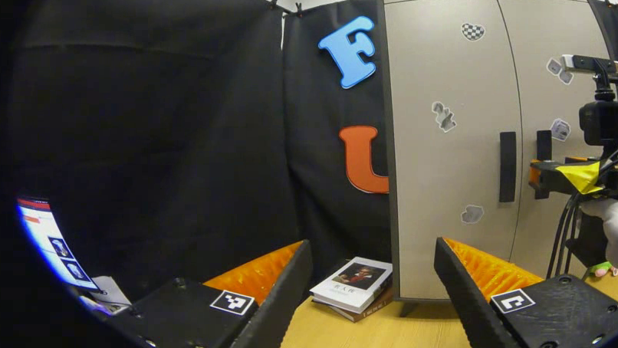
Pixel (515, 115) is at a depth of 30.5 cm.
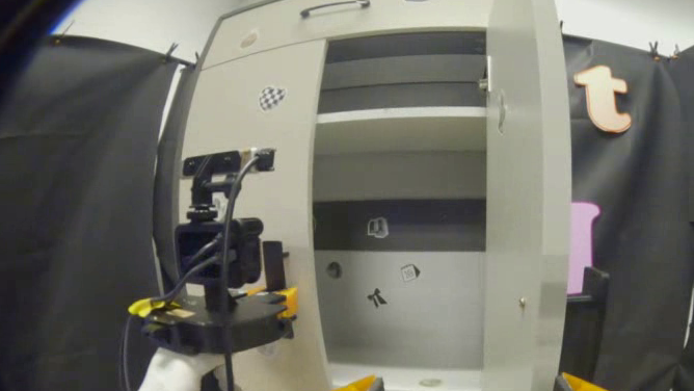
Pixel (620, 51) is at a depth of 26.8 cm.
